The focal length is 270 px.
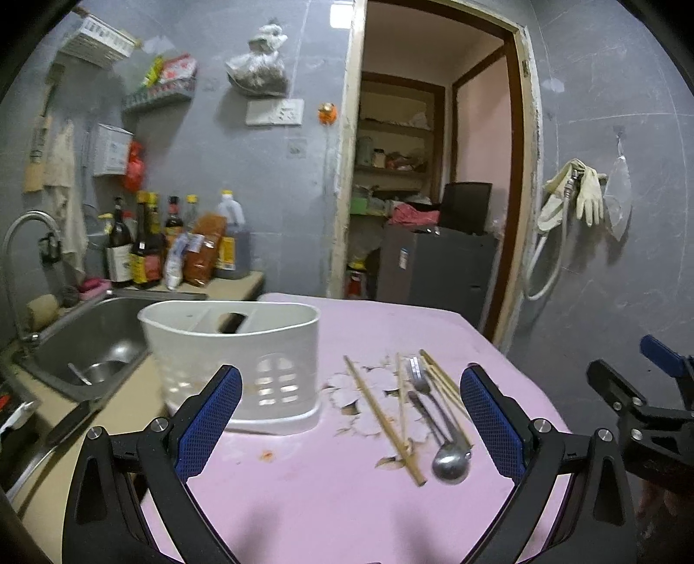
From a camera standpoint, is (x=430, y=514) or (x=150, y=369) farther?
(x=150, y=369)

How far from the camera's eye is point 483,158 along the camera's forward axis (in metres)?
1.316

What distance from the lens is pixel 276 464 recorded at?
8.24 inches

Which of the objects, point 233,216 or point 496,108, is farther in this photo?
point 496,108

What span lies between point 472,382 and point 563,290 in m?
0.998

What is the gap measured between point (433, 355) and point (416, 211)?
159.2cm

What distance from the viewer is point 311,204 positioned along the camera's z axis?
2.482ft

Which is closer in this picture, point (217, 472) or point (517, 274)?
point (217, 472)

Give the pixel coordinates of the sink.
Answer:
(87,339)

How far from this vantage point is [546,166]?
73.1 cm

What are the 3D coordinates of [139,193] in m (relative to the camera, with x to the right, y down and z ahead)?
(-0.556, -0.264, 0.510)

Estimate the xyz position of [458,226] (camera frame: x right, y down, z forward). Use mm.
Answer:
(647, -391, 1437)

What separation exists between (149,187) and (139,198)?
0.230 meters

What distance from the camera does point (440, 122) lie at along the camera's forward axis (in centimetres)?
171.9

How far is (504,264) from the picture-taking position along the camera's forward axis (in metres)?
0.973

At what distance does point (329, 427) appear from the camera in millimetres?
264

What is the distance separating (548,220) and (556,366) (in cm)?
54.1

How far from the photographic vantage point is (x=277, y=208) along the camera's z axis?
74.9 cm
